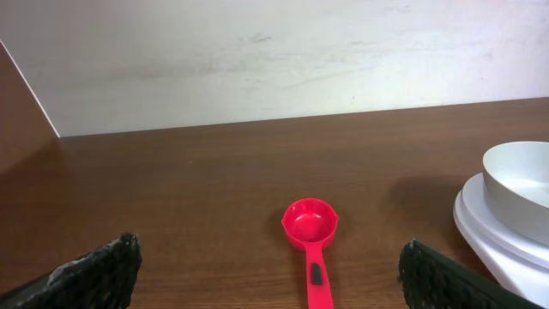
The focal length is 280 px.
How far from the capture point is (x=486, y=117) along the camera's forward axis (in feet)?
1.747

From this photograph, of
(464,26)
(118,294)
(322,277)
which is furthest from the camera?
(464,26)

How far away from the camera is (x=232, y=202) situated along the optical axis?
38.2 cm

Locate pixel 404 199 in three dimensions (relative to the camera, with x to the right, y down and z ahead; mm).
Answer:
(166, 57, 357)

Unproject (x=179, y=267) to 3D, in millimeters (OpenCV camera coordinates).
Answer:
(-102, 121, 298)

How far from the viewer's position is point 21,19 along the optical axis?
53.1cm

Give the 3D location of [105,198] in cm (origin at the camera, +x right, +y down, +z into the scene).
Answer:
(-25.7, 6.6, 41.8)

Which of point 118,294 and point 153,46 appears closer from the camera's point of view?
point 118,294

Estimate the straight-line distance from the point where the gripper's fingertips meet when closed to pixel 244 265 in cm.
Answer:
21.6

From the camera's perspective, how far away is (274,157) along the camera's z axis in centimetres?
47.7

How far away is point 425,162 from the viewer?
42.2 centimetres

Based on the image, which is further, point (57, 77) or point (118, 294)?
point (57, 77)

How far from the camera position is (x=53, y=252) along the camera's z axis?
0.332 metres

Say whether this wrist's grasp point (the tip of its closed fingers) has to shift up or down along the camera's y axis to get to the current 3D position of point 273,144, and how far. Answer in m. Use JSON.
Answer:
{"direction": "up", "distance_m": 0.053}

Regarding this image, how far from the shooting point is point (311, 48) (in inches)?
21.61

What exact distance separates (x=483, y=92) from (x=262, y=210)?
0.547m

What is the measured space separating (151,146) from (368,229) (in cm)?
44.0

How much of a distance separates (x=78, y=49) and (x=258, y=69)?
0.365 meters

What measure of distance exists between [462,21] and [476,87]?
144 mm

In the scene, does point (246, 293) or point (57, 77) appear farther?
point (57, 77)

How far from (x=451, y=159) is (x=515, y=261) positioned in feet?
0.694

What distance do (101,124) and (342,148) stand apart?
1.776 feet

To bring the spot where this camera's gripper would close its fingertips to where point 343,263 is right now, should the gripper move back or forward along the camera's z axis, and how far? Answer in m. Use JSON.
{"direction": "forward", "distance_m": 0.188}

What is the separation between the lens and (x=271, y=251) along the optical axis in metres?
0.306

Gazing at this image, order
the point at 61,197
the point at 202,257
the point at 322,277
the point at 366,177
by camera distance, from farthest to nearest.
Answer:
the point at 61,197
the point at 366,177
the point at 202,257
the point at 322,277

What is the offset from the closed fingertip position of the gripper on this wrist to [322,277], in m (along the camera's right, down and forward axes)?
(0.045, 0.078, 0.158)

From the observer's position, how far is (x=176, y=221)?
1.186ft
